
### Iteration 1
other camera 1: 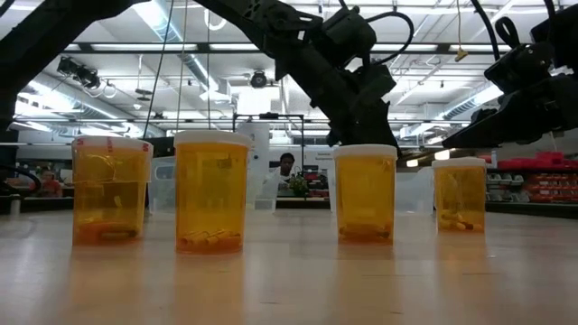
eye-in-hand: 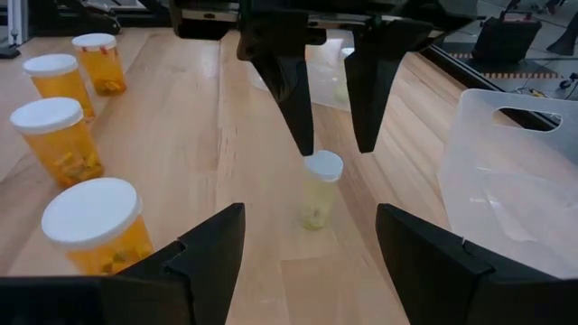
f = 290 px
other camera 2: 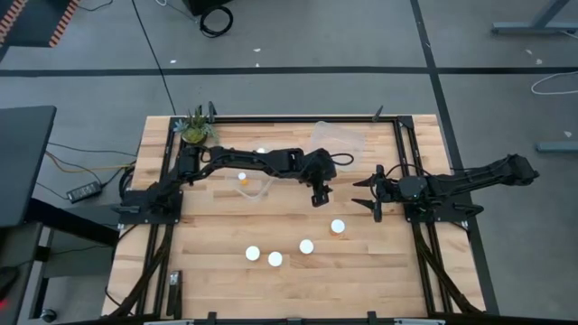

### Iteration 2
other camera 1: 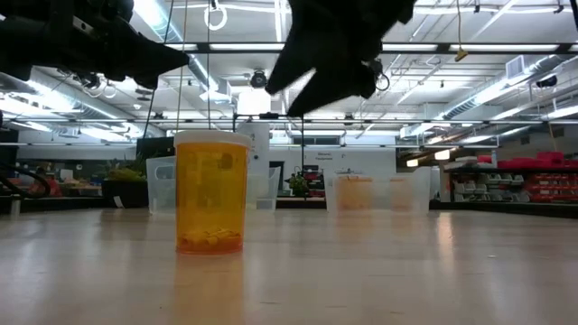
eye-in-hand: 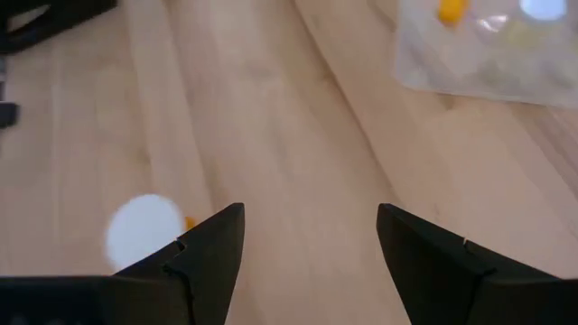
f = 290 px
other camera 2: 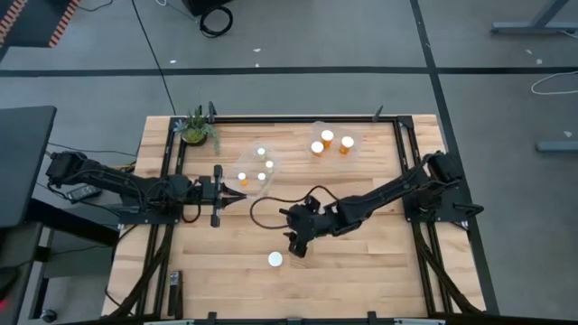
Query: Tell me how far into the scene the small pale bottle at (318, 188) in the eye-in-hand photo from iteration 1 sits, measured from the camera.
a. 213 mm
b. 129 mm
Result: a. 213 mm
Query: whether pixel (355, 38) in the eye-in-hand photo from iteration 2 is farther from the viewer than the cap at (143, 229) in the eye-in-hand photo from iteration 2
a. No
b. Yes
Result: b. Yes
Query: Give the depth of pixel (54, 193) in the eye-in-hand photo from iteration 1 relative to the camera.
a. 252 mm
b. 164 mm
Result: a. 252 mm
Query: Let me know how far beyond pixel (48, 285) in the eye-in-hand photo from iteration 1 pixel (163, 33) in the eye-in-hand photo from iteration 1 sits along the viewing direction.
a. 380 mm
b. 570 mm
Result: b. 570 mm
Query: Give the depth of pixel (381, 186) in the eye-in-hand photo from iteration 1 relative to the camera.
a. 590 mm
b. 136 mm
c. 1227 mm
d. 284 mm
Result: d. 284 mm
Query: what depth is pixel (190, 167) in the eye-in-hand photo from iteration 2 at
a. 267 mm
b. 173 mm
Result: a. 267 mm
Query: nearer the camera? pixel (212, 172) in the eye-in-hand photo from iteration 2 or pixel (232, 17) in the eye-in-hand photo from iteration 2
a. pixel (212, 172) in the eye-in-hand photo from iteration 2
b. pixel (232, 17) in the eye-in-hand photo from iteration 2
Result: a. pixel (212, 172) in the eye-in-hand photo from iteration 2
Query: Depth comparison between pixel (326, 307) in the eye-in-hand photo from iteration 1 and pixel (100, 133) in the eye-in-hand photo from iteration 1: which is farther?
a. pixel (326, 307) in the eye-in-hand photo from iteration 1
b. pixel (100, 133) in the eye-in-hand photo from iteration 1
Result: b. pixel (100, 133) in the eye-in-hand photo from iteration 1
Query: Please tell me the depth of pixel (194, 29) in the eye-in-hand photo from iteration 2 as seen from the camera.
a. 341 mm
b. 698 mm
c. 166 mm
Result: a. 341 mm
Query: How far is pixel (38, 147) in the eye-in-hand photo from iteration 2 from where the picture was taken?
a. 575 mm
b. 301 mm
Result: b. 301 mm
